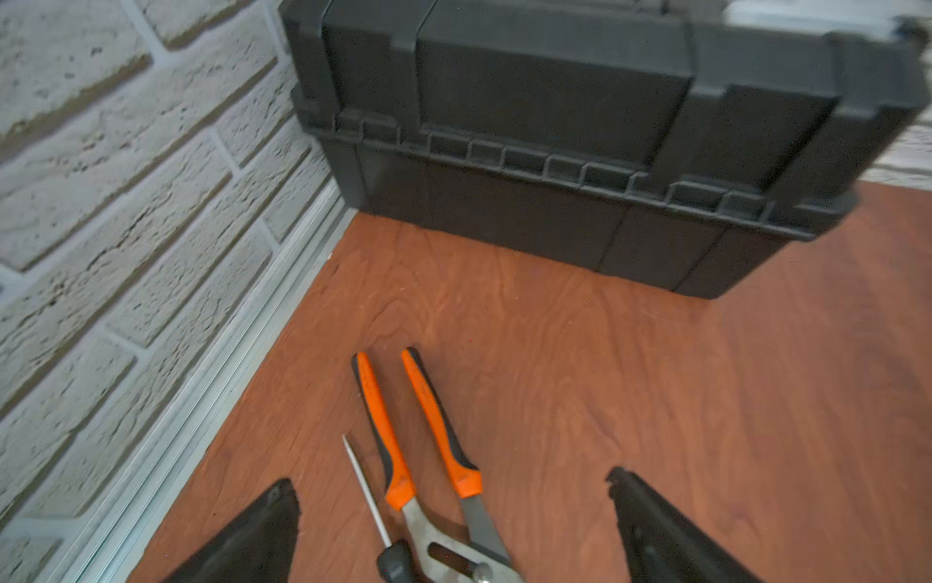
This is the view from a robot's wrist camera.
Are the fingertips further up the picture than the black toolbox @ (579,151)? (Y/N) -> N
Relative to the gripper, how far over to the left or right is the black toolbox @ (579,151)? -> Right: 3.3 in
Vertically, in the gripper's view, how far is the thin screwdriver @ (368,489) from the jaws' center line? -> Down: 5.1 in
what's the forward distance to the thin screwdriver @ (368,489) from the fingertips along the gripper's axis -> 3.5 in
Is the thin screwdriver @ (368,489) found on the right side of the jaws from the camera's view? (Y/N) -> N
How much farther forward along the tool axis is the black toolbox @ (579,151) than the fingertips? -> 7.4 in
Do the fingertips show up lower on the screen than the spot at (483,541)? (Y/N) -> N
